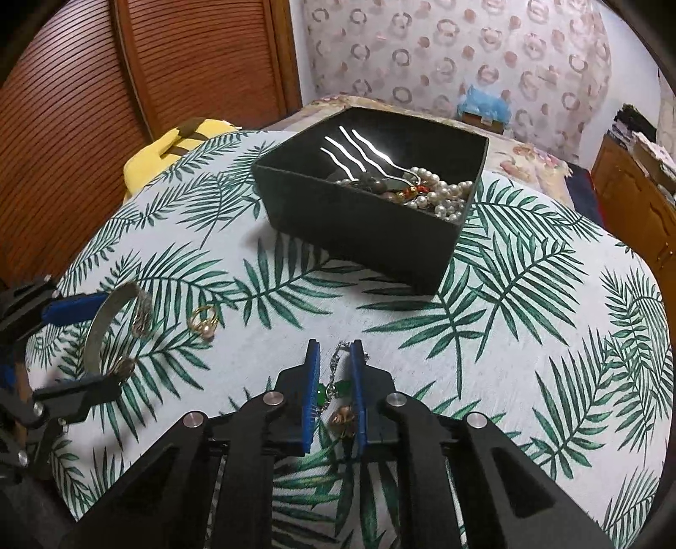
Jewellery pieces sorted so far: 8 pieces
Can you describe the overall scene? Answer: A robot's black gripper with blue pads reaches over a table covered with a white cloth printed with green leaves. A black open container of beads and jewellery sits on the table, with a few more small pieces lying on the cloth. Behind it are a patterned curtain, brown slatted panels and wooden furniture.
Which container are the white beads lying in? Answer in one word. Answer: Box
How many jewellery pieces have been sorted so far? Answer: So far, 8 pieces have been sorted.
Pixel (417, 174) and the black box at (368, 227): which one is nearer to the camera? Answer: The black box at (368, 227).
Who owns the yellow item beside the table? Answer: The photo can't tell us who owns it.
